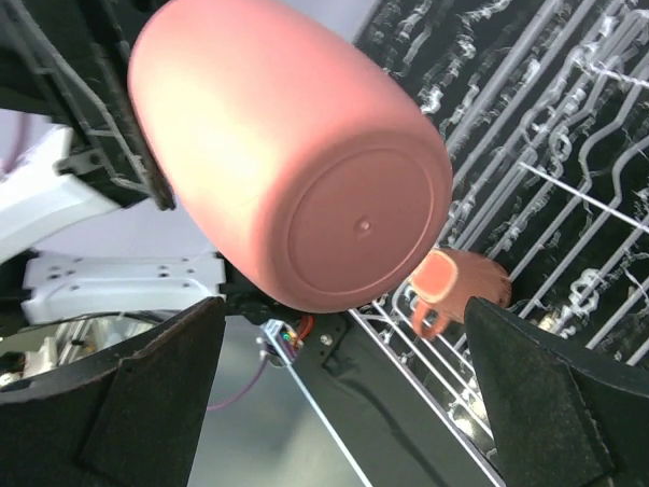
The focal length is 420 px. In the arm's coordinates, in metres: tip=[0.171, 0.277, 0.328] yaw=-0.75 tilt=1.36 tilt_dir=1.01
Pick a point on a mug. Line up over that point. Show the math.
Mug: at (450, 276)
Going straight down, the gripper lands at: (583, 383)
Offset right in the picture ≈ -0.056 m
Offset up in the picture ≈ 0.081 m
Picture right, in the arm's axes = (cos(yaw), sin(yaw)) = (cos(-0.75), sin(-0.75)) = (0.732, -0.682)
Picture up, in the arm's axes = (-sin(yaw), cos(yaw)) = (0.682, 0.732)
Move = offset right * picture right + offset up * picture up = -0.056 * (0.732, -0.682) + 0.081 * (0.682, 0.732) = (0.014, 0.097) m
Target = tip + move = (0.171, 0.277) + (0.014, 0.097) = (0.185, 0.374) m
Distance to move = sqrt(0.014^2 + 0.097^2) = 0.098 m
Lined up before moving (within 0.02 m)? 0.098 >= 0.02, so no
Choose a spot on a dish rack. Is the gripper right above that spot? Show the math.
Dish rack: at (563, 128)
Going straight down, the gripper lands at: (583, 383)
Offset right in the picture ≈ 0.037 m, ignoring height (the point only appears left of the landing spot because of the viewpoint)
Offset up in the picture ≈ 0.251 m
Picture right, in the arm's axes = (cos(yaw), sin(yaw)) = (cos(-0.75), sin(-0.75)) = (0.732, -0.682)
Picture up, in the arm's axes = (-sin(yaw), cos(yaw)) = (0.682, 0.732)
Move = offset right * picture right + offset up * picture up = 0.037 * (0.732, -0.682) + 0.251 * (0.682, 0.732) = (0.198, 0.158) m
Target = tip + move = (0.171, 0.277) + (0.198, 0.158) = (0.369, 0.435) m
Distance to move = sqrt(0.198^2 + 0.158^2) = 0.253 m
Lined up (within 0.02 m)? 0.253 >= 0.02, so no
